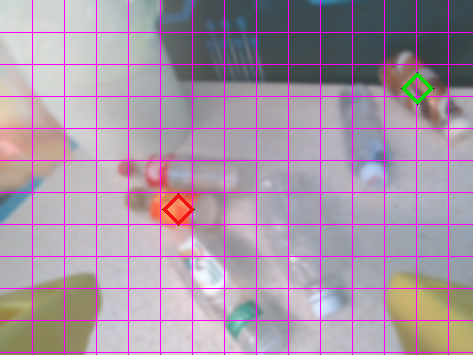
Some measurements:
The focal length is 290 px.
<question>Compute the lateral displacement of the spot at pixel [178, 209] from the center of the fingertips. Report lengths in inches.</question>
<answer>left: 3.2</answer>
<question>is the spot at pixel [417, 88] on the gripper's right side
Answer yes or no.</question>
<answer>Yes</answer>
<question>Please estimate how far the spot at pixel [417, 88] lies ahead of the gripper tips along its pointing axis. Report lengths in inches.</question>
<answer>14.3</answer>
